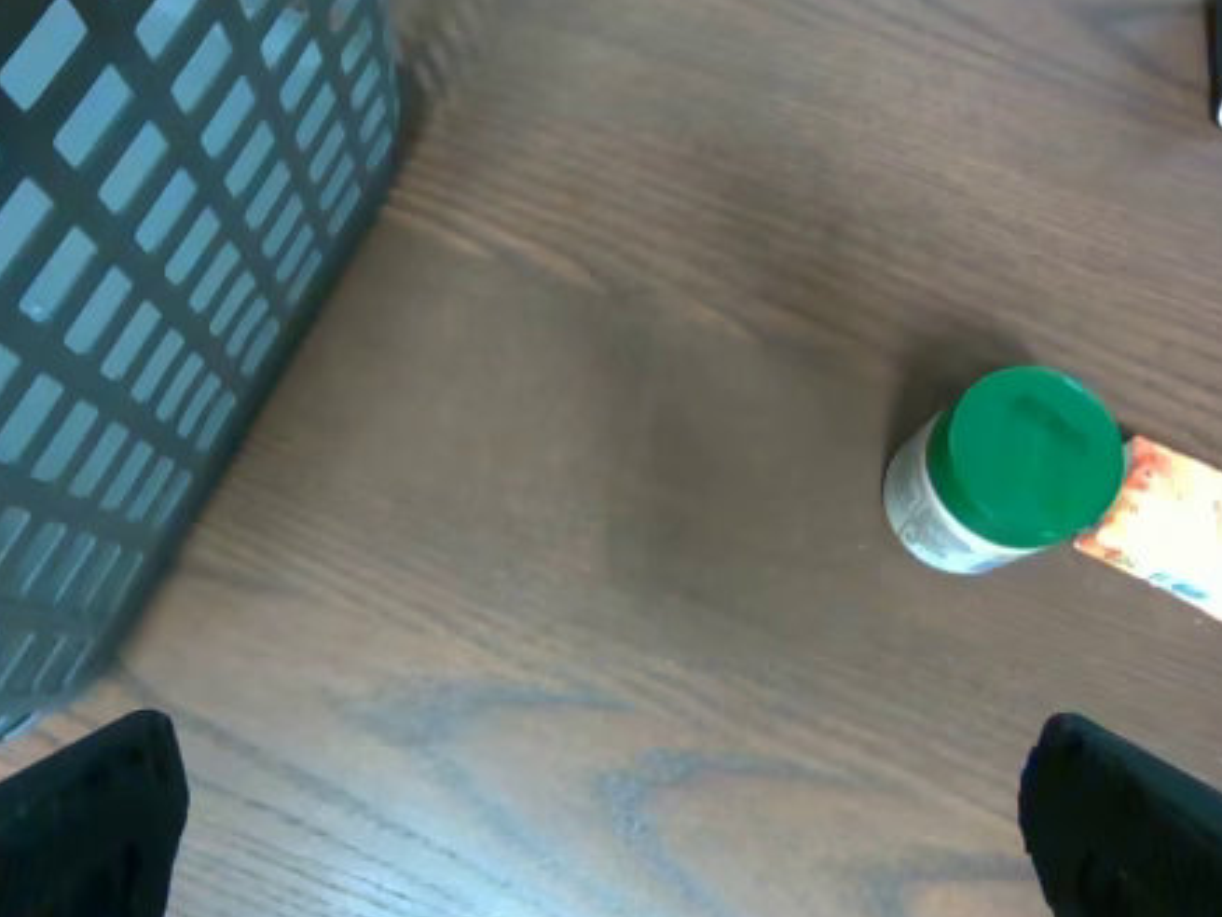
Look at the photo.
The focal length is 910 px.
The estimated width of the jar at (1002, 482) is 6.1 centimetres.
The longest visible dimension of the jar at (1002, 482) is 9.6 centimetres.
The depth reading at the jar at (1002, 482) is 33.0 centimetres.
